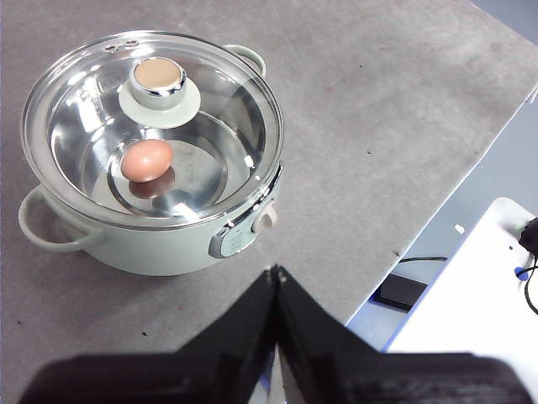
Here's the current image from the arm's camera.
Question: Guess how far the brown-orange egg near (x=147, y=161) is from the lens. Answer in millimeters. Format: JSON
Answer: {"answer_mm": 378}

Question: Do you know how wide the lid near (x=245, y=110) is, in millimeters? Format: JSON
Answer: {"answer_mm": 243}

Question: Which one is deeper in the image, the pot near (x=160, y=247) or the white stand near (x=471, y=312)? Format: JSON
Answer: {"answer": "white stand"}

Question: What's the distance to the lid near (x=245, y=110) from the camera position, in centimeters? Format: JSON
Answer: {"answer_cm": 44.8}

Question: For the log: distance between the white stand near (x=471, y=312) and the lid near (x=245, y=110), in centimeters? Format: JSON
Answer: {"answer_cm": 37.2}

